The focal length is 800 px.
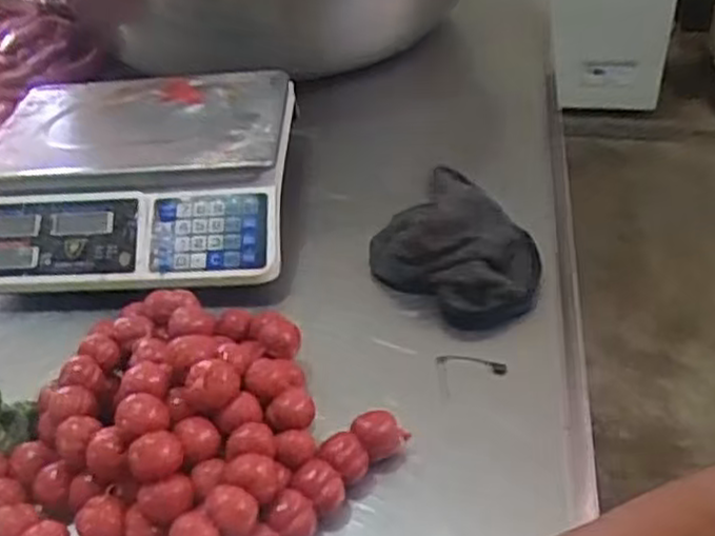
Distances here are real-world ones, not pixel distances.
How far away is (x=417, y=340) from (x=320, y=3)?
0.569 m

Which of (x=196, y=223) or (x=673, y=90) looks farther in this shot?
(x=673, y=90)

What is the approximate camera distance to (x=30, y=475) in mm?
587

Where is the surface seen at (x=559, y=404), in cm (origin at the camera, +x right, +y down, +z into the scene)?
(16.2, 11.0, 65.6)

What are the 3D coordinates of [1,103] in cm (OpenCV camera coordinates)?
(-49.7, -23.0, 108.0)

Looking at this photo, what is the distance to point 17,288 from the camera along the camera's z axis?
2.455ft

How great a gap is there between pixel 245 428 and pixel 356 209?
371 millimetres

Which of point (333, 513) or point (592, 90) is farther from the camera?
point (592, 90)

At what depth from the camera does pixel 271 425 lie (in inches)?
23.20

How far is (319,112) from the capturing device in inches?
50.13

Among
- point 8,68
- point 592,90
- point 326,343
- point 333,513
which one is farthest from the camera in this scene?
point 592,90

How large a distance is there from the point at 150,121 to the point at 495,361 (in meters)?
0.454

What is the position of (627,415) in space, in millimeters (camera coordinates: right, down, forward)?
(556, 306, 1702)

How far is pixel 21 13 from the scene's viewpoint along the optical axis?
118.5 centimetres

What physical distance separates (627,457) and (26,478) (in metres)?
1.326

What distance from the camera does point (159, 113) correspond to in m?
0.885

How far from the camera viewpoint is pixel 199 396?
56.8 cm

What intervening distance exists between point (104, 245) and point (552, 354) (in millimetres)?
422

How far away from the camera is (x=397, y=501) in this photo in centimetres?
58.6

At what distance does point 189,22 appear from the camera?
3.532 feet

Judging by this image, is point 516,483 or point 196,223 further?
point 196,223

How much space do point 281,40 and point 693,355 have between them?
123.2 centimetres

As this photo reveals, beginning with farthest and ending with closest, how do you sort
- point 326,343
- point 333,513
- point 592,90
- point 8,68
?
point 592,90 > point 8,68 > point 326,343 > point 333,513
